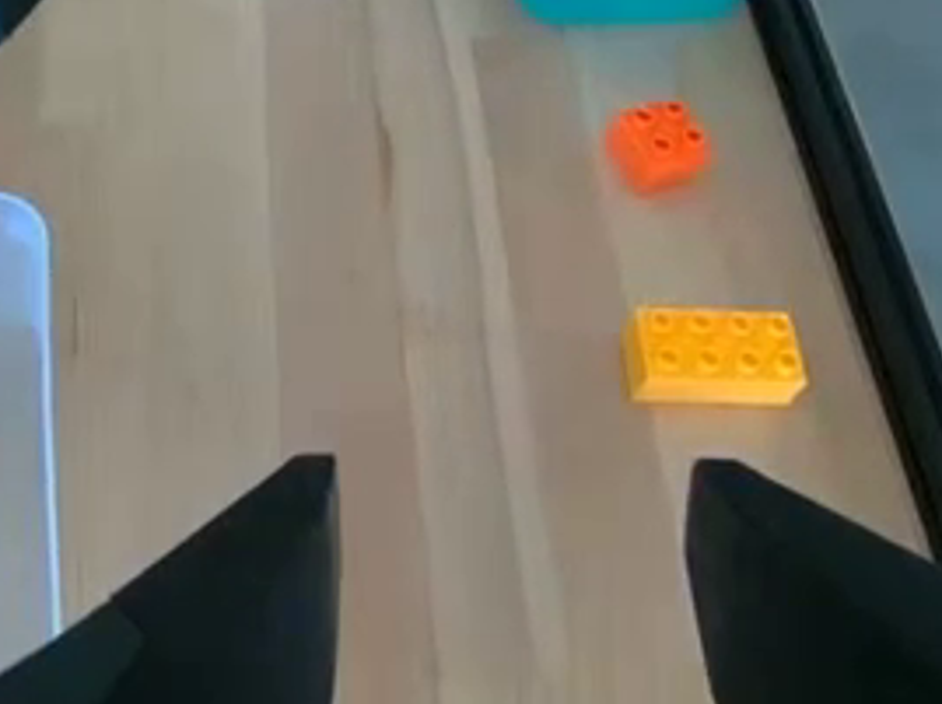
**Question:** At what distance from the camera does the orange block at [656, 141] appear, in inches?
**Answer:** About 19.4 inches.

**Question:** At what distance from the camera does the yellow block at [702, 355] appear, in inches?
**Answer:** About 17.3 inches.

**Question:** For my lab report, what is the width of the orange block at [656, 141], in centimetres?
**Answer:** About 3.8 centimetres.

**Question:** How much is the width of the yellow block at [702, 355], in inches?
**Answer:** About 1.4 inches.

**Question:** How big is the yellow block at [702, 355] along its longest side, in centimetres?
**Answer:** About 7.0 centimetres.

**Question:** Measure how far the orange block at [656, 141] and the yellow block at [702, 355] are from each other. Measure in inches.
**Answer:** About 4.2 inches.

